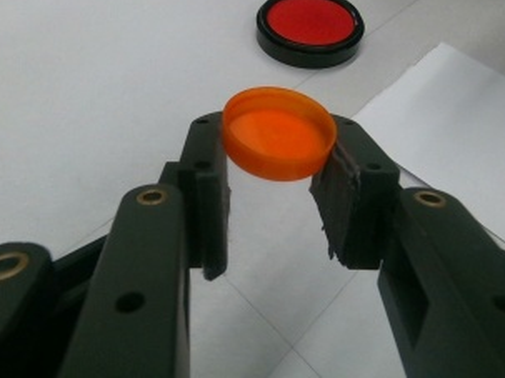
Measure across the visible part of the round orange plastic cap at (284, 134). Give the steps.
Actual size ~ 2.7 cm
Edges: (223, 126), (333, 142)
Size in pixels = sqrt((333 - 223)**2 + (142 - 126)**2) = 111 px
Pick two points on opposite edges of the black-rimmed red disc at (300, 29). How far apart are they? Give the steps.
Actual size ~ 6.6 cm
Edges: (259, 29), (364, 29)
Size in pixels = 364 - 259 = 105 px
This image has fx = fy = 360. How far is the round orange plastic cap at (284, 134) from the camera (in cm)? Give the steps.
Distance = focal length * actual size / size in pixels = 360 * 2.7 / 111 = 8.8 cm
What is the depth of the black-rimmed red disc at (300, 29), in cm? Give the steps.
Distance = focal length * actual size / size in pixels = 360 * 6.6 / 105 = 22.6 cm
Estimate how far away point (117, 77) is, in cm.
21.4
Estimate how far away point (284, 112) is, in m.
0.089
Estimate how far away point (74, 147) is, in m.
0.184
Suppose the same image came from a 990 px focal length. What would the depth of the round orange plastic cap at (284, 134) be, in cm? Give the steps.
Distance = focal length * actual size / size in pixels = 990 * 2.7 / 111 = 24.1 cm
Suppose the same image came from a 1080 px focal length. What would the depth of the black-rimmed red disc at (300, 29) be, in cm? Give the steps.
Distance = focal length * actual size / size in pixels = 1080 * 6.6 / 105 = 67.9 cm
